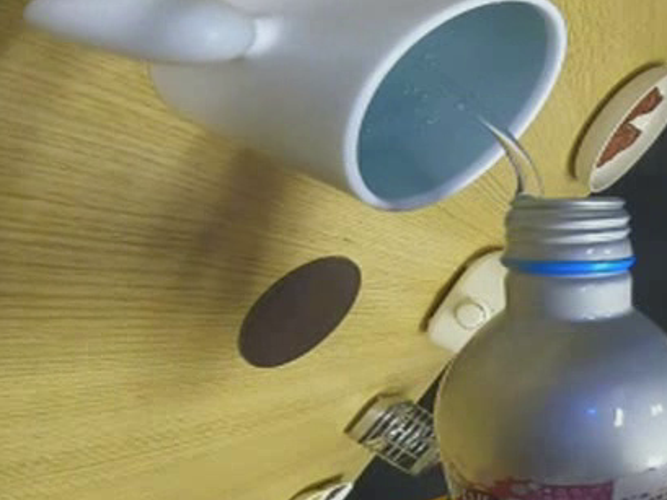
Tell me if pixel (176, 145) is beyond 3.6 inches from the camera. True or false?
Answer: True.
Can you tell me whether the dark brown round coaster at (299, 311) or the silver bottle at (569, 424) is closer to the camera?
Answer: The silver bottle.
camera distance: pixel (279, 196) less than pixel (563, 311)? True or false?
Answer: False.
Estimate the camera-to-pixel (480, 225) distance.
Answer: 18.4 inches.
